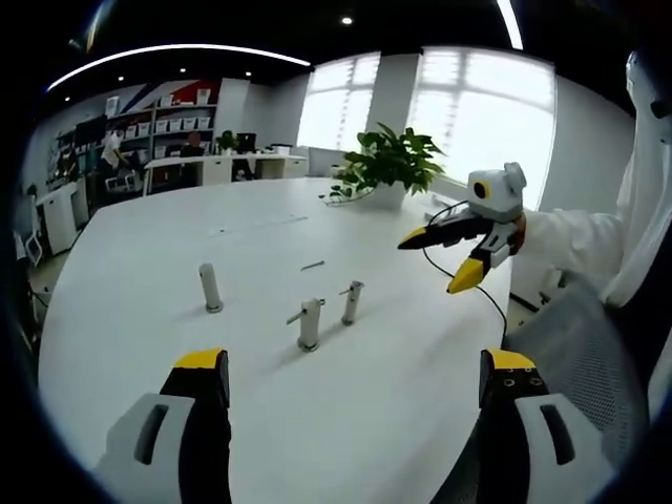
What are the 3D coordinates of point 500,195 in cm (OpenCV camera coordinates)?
(18.4, -7.4, 22.2)

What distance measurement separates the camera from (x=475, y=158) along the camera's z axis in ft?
6.434

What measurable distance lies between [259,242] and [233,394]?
342 mm

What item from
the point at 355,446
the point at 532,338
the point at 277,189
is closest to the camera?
the point at 355,446

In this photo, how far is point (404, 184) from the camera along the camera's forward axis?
0.781 metres

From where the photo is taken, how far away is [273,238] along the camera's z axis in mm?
476

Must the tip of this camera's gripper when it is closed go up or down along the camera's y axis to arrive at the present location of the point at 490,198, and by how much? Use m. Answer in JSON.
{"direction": "up", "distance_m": 0.131}

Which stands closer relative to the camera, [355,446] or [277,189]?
[355,446]

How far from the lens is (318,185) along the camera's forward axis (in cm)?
114.2

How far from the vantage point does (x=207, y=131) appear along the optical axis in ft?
11.612

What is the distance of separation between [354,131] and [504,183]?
3271 millimetres

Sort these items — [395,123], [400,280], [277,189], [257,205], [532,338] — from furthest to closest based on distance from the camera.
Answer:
[395,123] > [277,189] > [257,205] > [400,280] > [532,338]

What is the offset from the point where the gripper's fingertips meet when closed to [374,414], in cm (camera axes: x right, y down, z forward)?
(2.0, 9.6, 6.2)

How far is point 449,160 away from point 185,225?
2508mm

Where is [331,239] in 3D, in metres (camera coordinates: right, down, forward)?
(-0.045, -0.039, 0.524)

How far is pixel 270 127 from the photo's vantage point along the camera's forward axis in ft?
14.145

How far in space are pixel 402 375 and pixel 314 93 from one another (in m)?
4.452

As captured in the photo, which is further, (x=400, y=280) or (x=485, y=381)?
(x=400, y=280)

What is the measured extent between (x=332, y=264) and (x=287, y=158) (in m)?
2.942

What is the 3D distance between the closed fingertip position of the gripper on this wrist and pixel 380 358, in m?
0.147

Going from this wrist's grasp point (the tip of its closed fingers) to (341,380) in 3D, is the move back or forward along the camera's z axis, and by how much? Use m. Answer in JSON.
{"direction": "forward", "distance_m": 0.093}

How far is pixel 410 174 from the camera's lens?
80.6cm

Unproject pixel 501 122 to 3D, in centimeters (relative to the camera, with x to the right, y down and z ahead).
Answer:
(159.9, -142.0, 162.9)

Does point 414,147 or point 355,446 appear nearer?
point 355,446

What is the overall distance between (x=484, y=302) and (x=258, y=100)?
5.860 metres

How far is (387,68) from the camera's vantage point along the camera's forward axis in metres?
2.196

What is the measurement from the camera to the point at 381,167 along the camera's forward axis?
823mm
